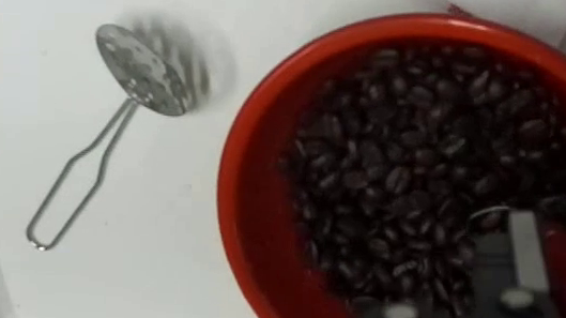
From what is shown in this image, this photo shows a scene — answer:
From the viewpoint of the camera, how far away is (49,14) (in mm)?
363

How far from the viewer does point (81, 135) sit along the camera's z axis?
1.258ft

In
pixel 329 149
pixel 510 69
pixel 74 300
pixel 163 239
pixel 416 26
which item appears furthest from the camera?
pixel 74 300

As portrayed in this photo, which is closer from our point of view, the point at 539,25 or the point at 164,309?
the point at 539,25

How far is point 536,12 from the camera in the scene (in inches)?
10.78

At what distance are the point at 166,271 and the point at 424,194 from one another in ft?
0.593

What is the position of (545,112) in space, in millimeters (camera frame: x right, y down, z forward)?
(83, -15, 240)

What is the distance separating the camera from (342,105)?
10.26 inches

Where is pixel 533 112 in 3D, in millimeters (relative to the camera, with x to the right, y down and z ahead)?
(79, -15, 241)

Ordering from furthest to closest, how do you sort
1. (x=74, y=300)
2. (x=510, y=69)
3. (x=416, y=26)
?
(x=74, y=300)
(x=510, y=69)
(x=416, y=26)

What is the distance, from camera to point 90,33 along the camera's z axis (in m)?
0.360

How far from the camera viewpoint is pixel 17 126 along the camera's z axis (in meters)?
0.395

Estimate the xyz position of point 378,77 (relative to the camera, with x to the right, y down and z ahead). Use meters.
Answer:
(0.031, -0.026, 0.253)

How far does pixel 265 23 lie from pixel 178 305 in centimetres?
15.7

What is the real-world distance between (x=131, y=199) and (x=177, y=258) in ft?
0.116

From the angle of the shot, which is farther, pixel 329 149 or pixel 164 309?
pixel 164 309

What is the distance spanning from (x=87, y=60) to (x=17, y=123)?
53 millimetres

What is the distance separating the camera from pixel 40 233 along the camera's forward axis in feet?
1.371

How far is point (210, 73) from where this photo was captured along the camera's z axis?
1.134ft

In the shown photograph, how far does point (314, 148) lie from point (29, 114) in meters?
0.174

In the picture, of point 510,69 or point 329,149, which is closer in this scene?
point 510,69

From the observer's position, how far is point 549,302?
0.122 metres
